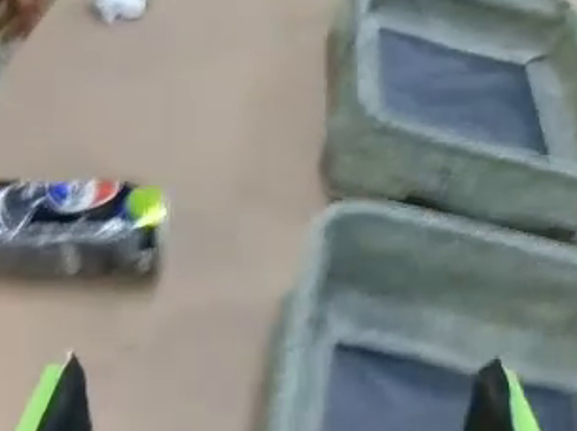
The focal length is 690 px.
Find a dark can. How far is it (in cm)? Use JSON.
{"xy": [91, 227], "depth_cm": 37.8}
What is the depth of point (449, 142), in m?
0.415
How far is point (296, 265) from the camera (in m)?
0.432
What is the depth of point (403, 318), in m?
0.393
